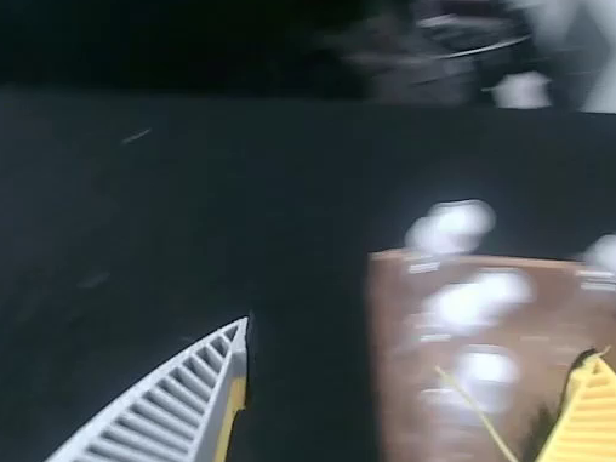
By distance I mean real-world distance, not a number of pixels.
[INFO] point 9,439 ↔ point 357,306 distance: 23.8 centimetres
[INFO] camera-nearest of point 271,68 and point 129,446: Point 129,446
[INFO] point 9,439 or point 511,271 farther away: Point 511,271
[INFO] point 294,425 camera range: 35.0 centimetres
